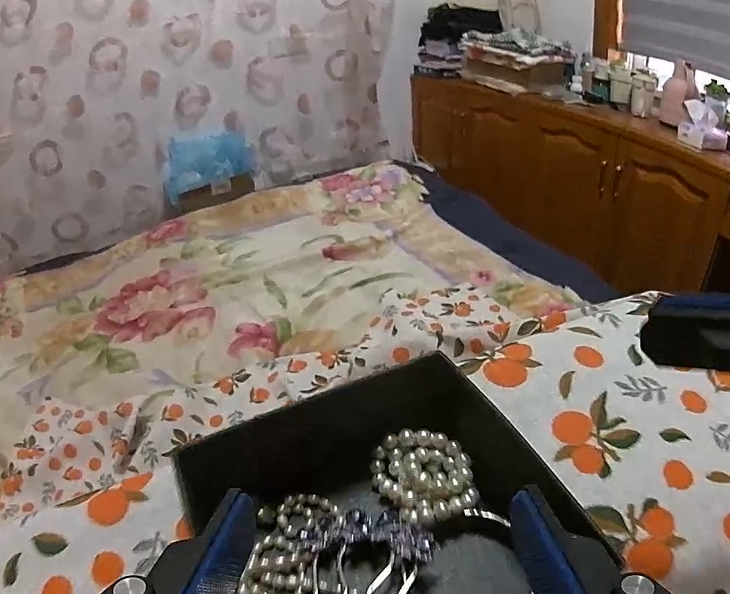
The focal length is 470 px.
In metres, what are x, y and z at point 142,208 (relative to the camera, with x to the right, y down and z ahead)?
(-0.938, -0.403, 1.796)

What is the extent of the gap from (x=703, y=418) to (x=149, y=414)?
0.631 meters

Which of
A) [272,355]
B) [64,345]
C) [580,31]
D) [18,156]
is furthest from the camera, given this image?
[580,31]

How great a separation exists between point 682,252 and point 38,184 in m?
2.268

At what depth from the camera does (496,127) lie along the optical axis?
1.685m

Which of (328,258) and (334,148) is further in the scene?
(334,148)

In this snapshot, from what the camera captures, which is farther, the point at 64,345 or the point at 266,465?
the point at 64,345

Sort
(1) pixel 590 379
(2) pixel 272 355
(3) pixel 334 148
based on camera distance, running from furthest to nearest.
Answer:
(3) pixel 334 148
(2) pixel 272 355
(1) pixel 590 379

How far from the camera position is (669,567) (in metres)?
0.158

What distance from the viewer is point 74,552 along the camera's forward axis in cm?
18.0

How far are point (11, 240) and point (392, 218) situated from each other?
1577mm

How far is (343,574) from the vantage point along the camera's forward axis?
0.170 meters

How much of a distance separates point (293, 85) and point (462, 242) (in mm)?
1231

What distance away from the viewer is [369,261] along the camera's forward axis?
98.4cm

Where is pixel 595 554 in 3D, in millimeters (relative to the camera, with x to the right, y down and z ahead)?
(48, 51, 76)

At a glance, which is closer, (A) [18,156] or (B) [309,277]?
(B) [309,277]

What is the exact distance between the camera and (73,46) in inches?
52.64

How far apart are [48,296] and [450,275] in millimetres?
982

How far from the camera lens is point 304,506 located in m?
0.200

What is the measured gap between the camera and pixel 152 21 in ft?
4.773

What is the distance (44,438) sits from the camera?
0.581m

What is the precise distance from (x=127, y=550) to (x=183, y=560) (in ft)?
0.495

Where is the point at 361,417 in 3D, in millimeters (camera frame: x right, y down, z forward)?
(-2, 54, 205)
